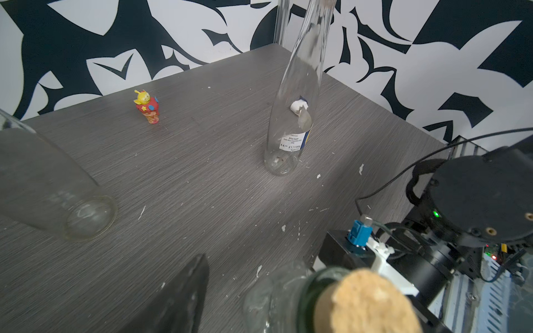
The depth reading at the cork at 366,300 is 3 inches.
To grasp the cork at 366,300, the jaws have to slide right.
